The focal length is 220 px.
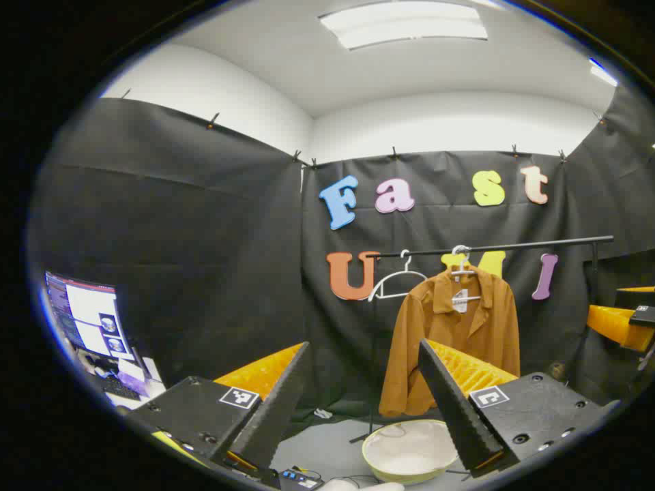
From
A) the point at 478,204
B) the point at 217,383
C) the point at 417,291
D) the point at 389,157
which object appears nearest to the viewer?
the point at 217,383

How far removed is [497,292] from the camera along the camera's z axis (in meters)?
0.505

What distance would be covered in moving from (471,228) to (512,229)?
22.9 cm

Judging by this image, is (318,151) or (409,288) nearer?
(409,288)

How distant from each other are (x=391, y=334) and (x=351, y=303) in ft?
0.965

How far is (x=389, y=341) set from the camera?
1.020 m

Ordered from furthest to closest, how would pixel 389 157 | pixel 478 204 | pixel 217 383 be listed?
pixel 389 157
pixel 478 204
pixel 217 383

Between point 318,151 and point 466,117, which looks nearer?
point 466,117

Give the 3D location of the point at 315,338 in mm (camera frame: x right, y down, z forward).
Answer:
(-92, 632, 1211)

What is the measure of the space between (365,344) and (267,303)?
0.587m

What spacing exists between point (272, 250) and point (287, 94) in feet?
6.099

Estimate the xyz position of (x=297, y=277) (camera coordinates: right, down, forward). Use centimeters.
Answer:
(-17.7, 20.7, 122.7)

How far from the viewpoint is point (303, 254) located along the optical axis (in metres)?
1.278

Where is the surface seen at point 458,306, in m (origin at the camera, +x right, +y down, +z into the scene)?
(0.401, 0.220, 0.569)

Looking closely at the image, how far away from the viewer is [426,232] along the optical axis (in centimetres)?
102.5

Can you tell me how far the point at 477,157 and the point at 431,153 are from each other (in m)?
0.274

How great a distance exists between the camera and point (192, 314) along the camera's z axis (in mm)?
741

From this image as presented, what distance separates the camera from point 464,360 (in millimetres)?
100

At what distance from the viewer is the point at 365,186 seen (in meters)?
1.214

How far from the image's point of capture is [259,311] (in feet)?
3.283

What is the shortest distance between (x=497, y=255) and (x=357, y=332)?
87.5 centimetres

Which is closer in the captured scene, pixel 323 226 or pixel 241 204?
pixel 241 204

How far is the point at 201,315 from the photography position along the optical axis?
0.773m
